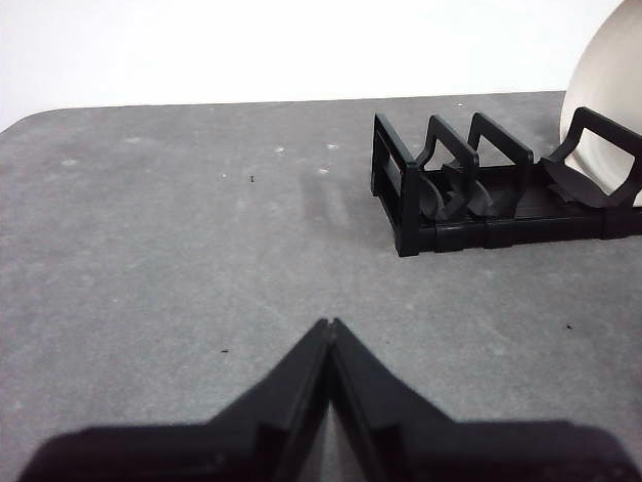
> What depth would a depth sensor at the camera report for the point at (410, 213)? Report lengths in millimeters. No need to be exact.
349
> Let me know the depth of the point at (405, 305). Report lengths in millimeters. No need to be exact.
318
> What distance is there between the point at (405, 305) and the point at (344, 386)? Report lengths in millimeters. No need to be exact.
229
> i need the depth for the cream plate located at (611, 95)
Report lengths in millimeters. No need to be exact.
438
> Pick the nearer of the point at (546, 295) and the point at (240, 417).
point at (240, 417)
> is the point at (344, 386) nearer to camera compared to the point at (459, 266)
Yes
> Can you tell how far the point at (60, 311) is from the camera? Report lengths in millimeters. No need to be exact.
317
